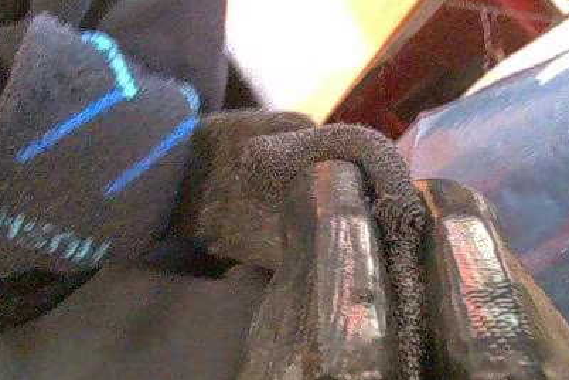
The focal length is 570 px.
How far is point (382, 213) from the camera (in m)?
0.082
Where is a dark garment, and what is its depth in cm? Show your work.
Position in the image: (89, 149)
Endpoints: (19, 272), (131, 61)
Apparent size = sqrt((131 - 19)^2 + (272 - 61)^2) = 239 px
Actual size: about 4.9 cm
Distance from the camera = focal length * actual size / apparent size = 570 * 4.9 / 239 = 11.7 cm
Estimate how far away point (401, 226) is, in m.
0.080
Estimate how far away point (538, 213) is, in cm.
36.7
